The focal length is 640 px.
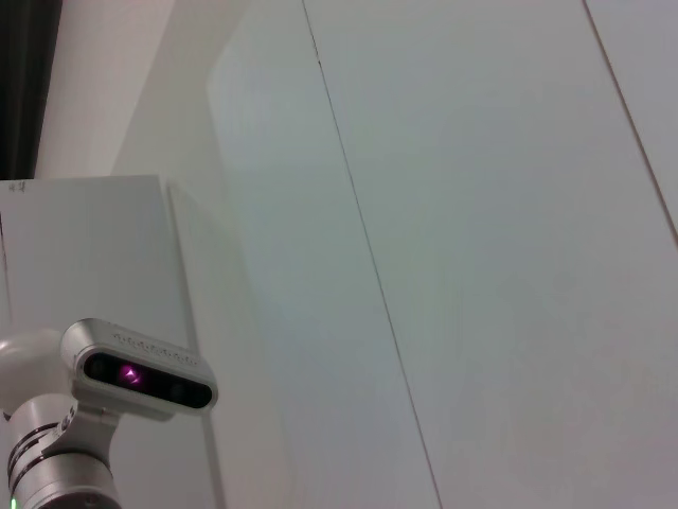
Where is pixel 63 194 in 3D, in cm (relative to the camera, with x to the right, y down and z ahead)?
(-63.0, -13.9, 144.0)

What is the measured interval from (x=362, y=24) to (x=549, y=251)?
1.233 feet

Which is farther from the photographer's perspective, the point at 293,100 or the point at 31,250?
the point at 31,250

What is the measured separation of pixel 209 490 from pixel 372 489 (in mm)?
635

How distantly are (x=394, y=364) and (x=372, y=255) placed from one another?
0.448 ft

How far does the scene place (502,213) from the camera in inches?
23.92

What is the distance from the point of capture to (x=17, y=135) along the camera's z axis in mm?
2730

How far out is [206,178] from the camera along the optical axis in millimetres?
1256

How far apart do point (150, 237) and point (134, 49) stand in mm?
475

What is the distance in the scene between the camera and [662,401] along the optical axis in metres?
0.493

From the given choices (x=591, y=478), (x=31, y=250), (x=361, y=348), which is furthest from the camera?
(x=31, y=250)

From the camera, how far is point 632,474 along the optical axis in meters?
0.522

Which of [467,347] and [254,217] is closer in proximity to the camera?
[467,347]

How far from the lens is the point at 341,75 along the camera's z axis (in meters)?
0.818

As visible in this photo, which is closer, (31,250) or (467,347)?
(467,347)

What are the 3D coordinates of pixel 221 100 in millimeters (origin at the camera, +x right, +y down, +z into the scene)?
(-222, -281, 1154)

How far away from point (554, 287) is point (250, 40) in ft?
2.247

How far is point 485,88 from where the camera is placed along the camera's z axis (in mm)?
612

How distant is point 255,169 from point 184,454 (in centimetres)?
67.1

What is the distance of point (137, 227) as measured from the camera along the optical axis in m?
1.474

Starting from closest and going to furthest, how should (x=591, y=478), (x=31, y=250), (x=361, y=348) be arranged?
1. (x=591, y=478)
2. (x=361, y=348)
3. (x=31, y=250)

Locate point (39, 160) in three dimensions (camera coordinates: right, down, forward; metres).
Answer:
(-1.363, -0.429, 2.882)

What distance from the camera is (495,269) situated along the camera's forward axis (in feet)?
2.040
